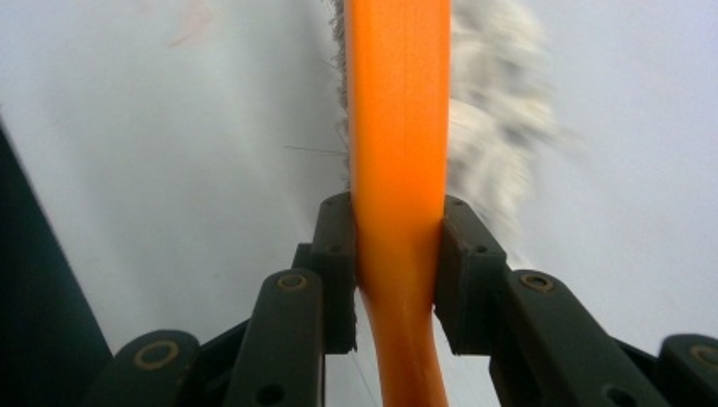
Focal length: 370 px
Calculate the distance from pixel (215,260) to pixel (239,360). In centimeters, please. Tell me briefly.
~14.1 cm
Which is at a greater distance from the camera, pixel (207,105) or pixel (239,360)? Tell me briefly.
Pixel (207,105) is more distant.
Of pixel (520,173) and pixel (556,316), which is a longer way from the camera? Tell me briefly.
Probably pixel (520,173).
